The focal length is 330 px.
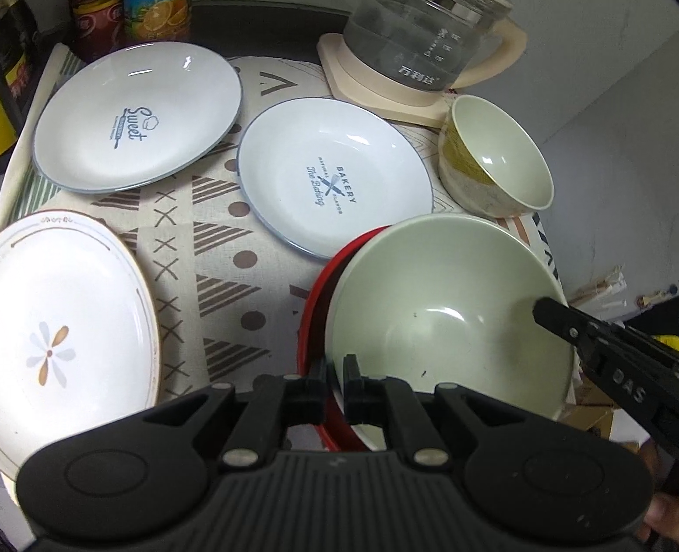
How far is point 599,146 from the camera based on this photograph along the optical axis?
0.647 meters

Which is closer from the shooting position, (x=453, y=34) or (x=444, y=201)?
(x=453, y=34)

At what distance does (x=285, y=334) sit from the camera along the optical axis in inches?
9.12

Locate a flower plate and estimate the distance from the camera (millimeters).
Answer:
[64, 326], 169 millimeters

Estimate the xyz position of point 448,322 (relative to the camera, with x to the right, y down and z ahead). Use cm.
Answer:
(7.6, 3.2, 21.6)

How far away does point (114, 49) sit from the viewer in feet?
0.785

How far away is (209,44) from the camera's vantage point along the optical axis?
298 mm

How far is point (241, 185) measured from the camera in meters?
0.225

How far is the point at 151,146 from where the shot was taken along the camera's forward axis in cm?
24.0

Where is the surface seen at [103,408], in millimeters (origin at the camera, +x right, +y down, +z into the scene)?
(-158, 87, 163)

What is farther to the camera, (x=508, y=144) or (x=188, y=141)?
(x=508, y=144)

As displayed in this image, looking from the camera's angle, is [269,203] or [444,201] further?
[444,201]

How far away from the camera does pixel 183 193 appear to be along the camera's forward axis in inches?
9.39

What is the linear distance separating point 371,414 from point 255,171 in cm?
20.9

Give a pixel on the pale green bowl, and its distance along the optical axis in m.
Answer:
(449, 313), 0.216 m

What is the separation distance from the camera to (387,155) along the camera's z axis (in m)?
0.302

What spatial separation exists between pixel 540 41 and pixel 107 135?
2.388ft

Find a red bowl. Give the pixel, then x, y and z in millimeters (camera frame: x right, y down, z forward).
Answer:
(316, 308), at (-12, 17, 167)

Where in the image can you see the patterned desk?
[217,238]

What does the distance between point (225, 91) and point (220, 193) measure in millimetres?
102

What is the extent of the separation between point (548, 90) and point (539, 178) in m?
0.505
